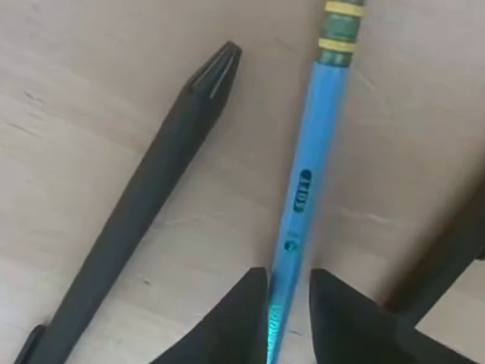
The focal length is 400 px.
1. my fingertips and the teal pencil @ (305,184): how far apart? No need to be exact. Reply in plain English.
The fingertips are 30 millimeters from the teal pencil @ (305,184).
